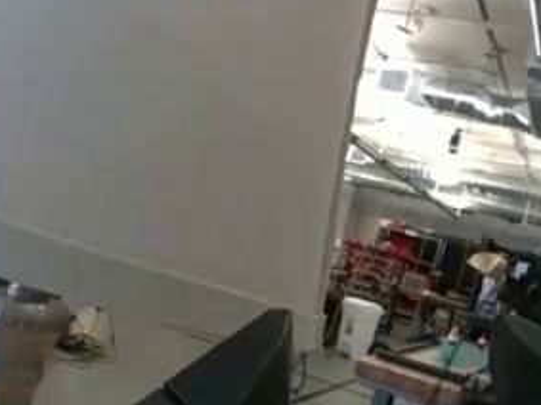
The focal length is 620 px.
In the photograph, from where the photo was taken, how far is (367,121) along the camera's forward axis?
5.928m

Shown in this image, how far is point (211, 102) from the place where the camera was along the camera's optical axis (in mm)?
235

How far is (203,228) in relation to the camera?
22.6 cm

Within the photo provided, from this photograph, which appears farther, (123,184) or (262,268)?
(262,268)

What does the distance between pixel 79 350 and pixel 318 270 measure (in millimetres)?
4675

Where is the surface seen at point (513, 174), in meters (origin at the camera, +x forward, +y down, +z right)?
(5.424, -0.255, 2.210)

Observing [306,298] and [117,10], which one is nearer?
[117,10]

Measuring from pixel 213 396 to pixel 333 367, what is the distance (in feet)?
18.573

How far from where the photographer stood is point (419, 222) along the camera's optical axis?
5.748m

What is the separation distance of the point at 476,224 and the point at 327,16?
18.359ft

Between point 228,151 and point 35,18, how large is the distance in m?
0.077

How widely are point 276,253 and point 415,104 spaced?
18.407 feet

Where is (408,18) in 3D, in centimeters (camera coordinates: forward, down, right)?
(472.0, -140.9, 106.2)

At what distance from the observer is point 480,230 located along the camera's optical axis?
551.8 centimetres

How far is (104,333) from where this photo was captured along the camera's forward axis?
518.3cm

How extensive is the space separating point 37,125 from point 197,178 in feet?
0.182

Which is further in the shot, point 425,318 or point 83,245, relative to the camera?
point 425,318

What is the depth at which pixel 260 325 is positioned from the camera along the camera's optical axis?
9.7 centimetres

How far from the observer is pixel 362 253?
19.439ft

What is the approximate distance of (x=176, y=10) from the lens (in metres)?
0.227

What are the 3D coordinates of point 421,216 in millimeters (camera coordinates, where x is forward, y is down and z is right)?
(5755, 137, 1440)

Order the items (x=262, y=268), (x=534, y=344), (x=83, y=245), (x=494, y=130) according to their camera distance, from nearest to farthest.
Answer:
(x=534, y=344) < (x=83, y=245) < (x=262, y=268) < (x=494, y=130)

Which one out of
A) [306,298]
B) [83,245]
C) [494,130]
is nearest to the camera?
[83,245]
